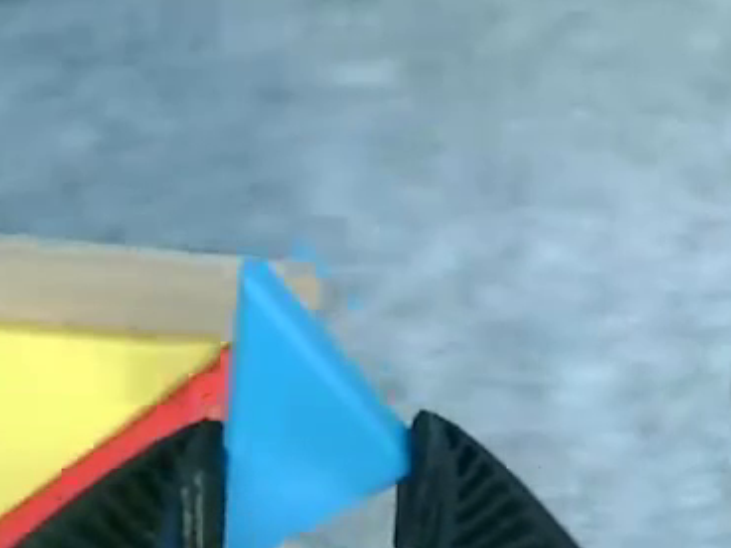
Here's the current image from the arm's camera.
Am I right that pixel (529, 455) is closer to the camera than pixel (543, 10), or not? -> no
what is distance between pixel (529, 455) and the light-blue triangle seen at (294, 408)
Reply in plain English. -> I'd say 2.5 inches.
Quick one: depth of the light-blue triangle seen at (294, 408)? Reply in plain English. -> That's 4.4 inches.
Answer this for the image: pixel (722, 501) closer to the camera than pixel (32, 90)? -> no
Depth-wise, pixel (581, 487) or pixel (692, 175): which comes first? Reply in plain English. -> It's pixel (692, 175).
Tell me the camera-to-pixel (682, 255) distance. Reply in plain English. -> Roughly 5.6 inches.
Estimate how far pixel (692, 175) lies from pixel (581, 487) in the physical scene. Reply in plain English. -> Looks like 2.4 inches.
